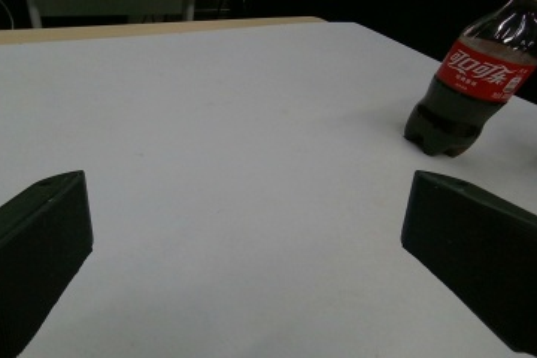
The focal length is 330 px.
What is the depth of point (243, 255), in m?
0.201
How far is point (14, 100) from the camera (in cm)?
27.4
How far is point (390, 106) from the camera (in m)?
0.390
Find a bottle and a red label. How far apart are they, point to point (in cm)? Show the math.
Bottle: pixel (494, 55), depth ≈ 25.8 cm
Red label: pixel (487, 78), depth ≈ 26.6 cm
Offset in the image plane ≈ 1.6 cm
Depth offset = 26.6 − 25.8 = 0.8 cm
Distance = √(offset in the image plane² + depth offset²) = √(1.6² + 0.8²) = 1.8 cm
